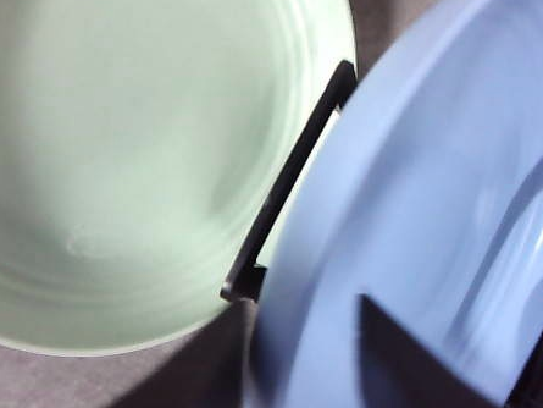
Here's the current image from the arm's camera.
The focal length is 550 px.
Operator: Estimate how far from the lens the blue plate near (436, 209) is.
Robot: 17 centimeters from the camera.
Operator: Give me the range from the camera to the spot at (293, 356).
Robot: It's roughly 10 centimeters from the lens.
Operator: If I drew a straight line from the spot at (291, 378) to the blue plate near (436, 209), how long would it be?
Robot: approx 9 centimeters
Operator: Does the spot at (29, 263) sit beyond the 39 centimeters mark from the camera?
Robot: no
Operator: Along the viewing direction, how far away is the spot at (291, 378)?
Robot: I'd estimate 10 centimeters.
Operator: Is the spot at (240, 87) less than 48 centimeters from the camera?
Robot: yes
